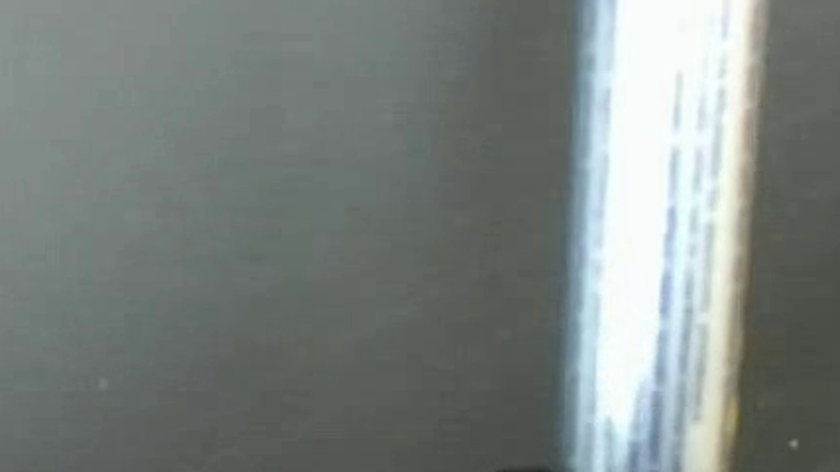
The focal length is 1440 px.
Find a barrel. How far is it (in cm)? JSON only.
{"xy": [667, 231], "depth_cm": 15.0}
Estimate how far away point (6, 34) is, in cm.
22.7
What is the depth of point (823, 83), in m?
0.238
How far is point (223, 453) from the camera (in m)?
0.262
